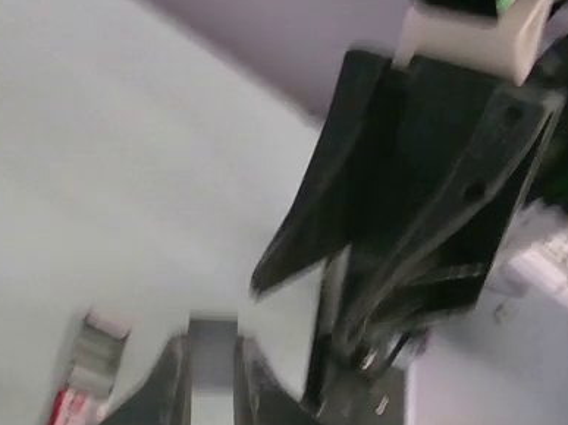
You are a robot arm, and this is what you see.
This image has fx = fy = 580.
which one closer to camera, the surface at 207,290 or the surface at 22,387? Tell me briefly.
The surface at 22,387, it seems.
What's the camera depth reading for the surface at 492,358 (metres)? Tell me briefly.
Depth: 0.810 m.
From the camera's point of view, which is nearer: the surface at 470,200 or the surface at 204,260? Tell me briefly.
Looks like the surface at 470,200.
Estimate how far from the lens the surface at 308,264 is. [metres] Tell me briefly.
Close to 0.272 m.
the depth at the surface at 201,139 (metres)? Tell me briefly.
About 0.659 m from the camera.
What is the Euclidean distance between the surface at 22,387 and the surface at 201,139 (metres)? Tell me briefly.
I get 0.347 m.
